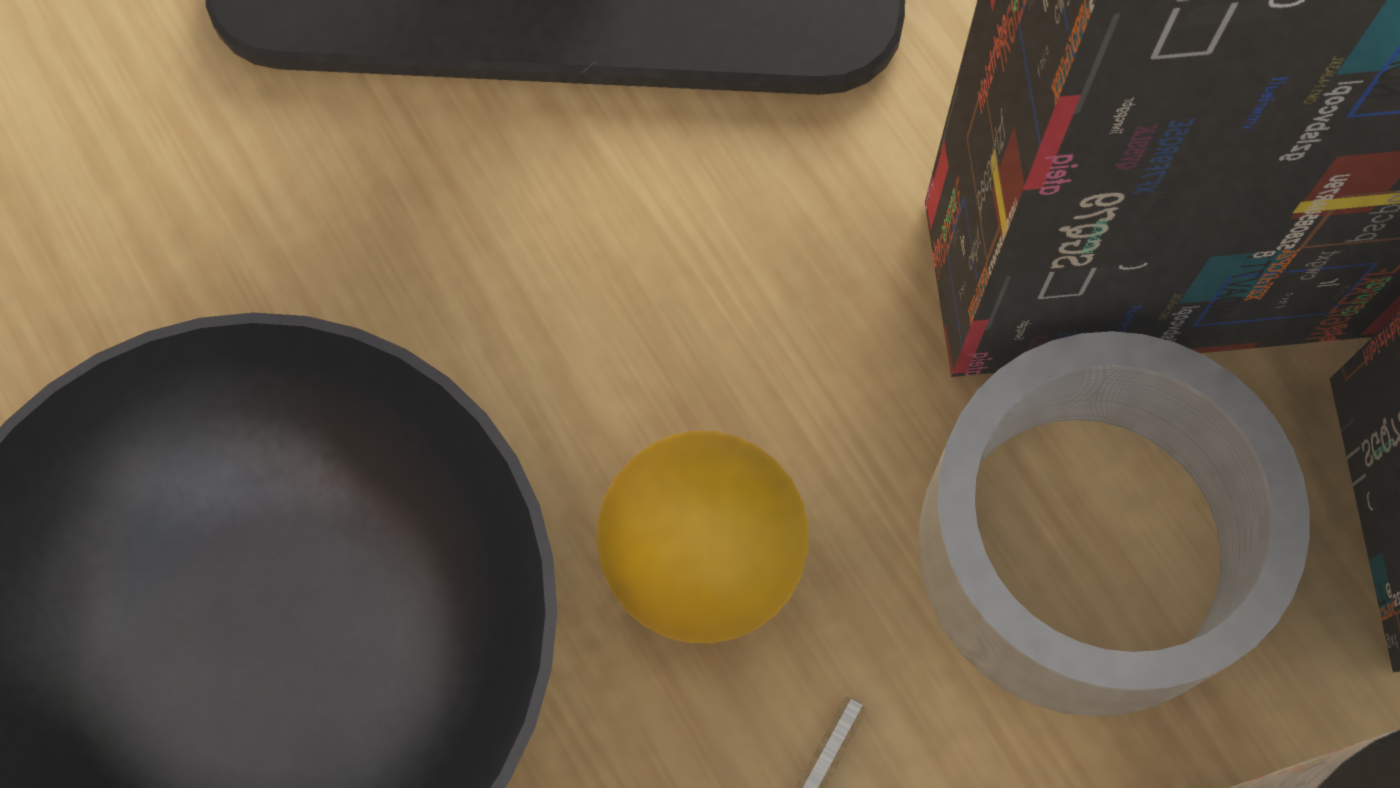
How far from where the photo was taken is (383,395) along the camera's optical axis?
46.4 cm

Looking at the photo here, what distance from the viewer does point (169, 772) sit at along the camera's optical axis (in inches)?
18.08

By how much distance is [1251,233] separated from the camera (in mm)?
413

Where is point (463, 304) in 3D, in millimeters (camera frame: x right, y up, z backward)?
(-71, 27, -507)

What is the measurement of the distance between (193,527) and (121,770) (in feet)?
0.227

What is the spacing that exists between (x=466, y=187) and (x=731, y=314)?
0.299 feet

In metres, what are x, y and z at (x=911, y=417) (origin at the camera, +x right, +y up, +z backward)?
(0.062, -0.007, -0.494)

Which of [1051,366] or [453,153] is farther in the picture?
[453,153]

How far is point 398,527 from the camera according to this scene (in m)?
0.478

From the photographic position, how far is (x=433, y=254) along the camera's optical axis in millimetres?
512

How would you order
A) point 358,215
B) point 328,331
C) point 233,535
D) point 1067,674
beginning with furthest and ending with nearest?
point 358,215, point 233,535, point 328,331, point 1067,674

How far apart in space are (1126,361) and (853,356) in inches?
3.36

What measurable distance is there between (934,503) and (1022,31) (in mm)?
135

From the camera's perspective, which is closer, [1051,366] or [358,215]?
[1051,366]

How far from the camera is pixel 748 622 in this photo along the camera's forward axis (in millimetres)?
440

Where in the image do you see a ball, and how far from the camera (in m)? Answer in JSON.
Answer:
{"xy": [702, 537], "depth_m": 0.426}

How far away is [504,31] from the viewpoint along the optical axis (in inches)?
20.66

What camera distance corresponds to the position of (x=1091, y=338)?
0.450m
